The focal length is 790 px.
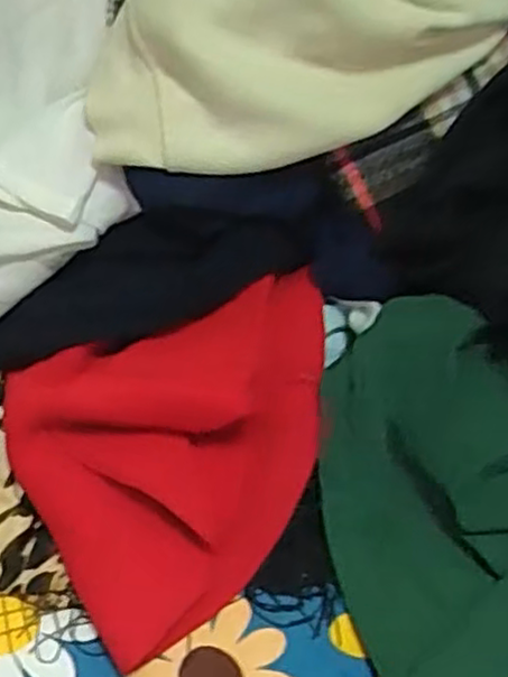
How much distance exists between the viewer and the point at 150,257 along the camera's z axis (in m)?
0.562

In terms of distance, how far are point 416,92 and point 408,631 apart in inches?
12.87

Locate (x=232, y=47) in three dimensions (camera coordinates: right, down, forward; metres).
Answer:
(-0.017, -0.170, 0.511)

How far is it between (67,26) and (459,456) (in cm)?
39.6

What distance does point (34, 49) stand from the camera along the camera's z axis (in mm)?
581

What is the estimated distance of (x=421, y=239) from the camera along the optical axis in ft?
1.725

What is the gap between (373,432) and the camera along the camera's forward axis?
20.50 inches

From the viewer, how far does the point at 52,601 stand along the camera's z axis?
475 millimetres

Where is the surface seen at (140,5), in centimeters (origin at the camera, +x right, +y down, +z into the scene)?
(-7.3, -20.0, 51.8)

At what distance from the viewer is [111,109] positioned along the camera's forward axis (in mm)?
544

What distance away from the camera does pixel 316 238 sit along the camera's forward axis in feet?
1.790

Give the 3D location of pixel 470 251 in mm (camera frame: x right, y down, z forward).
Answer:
(129, -48, 523)

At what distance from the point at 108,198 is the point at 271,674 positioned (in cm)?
33.4

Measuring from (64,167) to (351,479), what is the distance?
0.932ft

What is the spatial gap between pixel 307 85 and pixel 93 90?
0.147 metres

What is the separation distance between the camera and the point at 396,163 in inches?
21.13

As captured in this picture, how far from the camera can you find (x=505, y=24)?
1.701 ft

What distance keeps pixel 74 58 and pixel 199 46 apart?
112 mm
